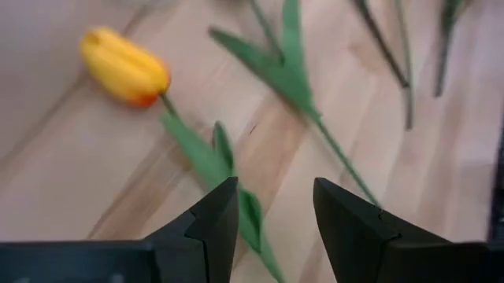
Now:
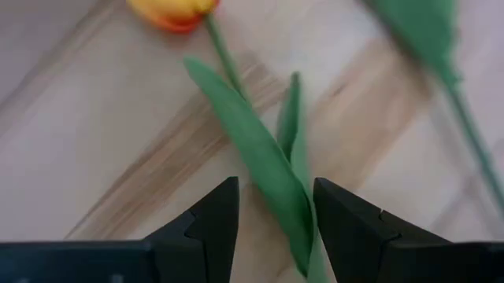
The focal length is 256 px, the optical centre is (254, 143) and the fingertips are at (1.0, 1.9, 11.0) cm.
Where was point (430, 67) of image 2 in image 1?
[303, 109]
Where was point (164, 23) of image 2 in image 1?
[133, 99]
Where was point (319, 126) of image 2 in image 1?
[244, 155]
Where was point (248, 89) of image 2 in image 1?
[197, 134]
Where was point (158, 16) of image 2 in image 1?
[130, 94]
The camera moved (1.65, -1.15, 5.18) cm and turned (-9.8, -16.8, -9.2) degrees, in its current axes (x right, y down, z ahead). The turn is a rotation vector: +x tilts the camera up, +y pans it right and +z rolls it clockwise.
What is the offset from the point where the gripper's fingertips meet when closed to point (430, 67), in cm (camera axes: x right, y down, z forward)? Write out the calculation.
In image 1: (303, 109)
Lens distortion: small, but the shift is too small to rely on once the turn is undone
Depth by eye ≈ 15.5 cm
Right of the camera ≈ 10.8 cm
Down from the camera ≈ -4.7 cm
Offset = (right, down, depth) − fingertips = (10.8, -4.7, 15.5) − (1.0, 1.9, 11.0) = (9.8, -6.6, 4.5) cm
If I closed now, would that point be between the fingertips? no
